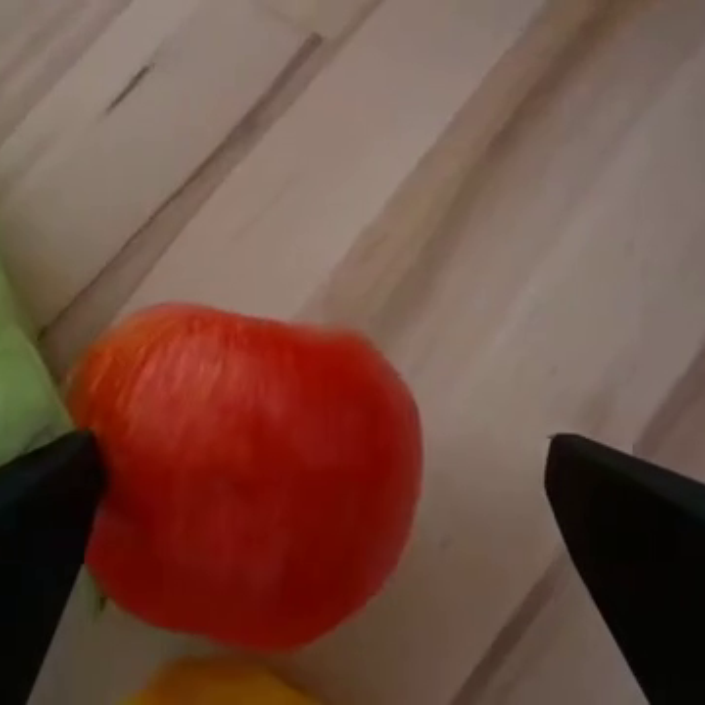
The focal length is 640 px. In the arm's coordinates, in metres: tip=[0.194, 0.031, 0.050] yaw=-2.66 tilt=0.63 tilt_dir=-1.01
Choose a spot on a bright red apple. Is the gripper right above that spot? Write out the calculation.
Bright red apple: at (243, 470)
Where the gripper would land: (335, 469)
Offset right in the image ≈ -0.015 m
Offset up in the image ≈ -0.001 m
Image right, in the arm's axes = (cos(yaw), sin(yaw)) = (cos(-2.66), sin(-2.66)) = (-0.886, -0.463)
Image up, in the arm's axes = (-sin(yaw), cos(yaw)) = (0.463, -0.886)
Move = offset right × image right + offset up × image up = -0.015 × (-0.886, -0.463) + (-0.001) × (0.463, -0.886) = (0.013, 0.008) m
New position = tip + move = (0.194, 0.031) + (0.013, 0.008) = (0.207, 0.039) m
Length of the move = √(0.013² + 0.008²) = 0.015 m
Lined up (within 0.02 m)? 0.015 < 0.02, so yes
